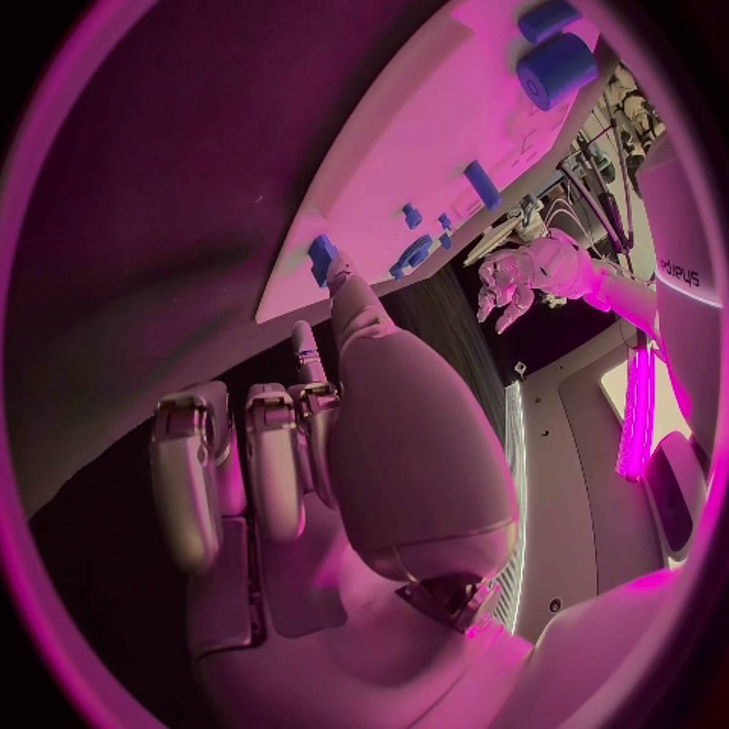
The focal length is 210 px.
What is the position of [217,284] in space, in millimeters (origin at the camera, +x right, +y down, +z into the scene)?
(-91, -41, 109)

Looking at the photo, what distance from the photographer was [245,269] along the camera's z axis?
0.12 metres

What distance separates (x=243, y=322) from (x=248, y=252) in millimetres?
83

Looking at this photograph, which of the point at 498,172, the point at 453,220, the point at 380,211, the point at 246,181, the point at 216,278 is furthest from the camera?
the point at 453,220

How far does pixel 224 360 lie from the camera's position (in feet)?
0.68

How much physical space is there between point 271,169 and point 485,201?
6.66 inches

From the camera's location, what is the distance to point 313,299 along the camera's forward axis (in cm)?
24.5

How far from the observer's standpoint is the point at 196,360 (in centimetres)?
16.0

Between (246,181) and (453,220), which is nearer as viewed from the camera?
(246,181)

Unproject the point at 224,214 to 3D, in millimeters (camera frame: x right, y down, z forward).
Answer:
(-63, -56, 73)

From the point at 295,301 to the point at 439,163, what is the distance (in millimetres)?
175

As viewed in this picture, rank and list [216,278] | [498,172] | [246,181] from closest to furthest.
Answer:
[246,181]
[216,278]
[498,172]

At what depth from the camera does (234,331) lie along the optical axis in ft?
0.58

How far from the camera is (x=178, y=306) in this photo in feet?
0.30

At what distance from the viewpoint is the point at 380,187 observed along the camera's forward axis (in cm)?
11.1

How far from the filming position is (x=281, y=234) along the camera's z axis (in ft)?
0.38

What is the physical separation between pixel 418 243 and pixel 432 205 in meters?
0.09

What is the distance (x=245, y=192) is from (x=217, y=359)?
0.553 feet

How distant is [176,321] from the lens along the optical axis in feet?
0.33

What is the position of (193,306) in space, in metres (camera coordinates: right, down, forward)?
(-0.107, -0.031, 0.105)

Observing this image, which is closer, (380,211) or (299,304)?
(380,211)

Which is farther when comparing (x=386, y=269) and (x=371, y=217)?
(x=386, y=269)

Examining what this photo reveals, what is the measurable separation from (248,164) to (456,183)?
190mm
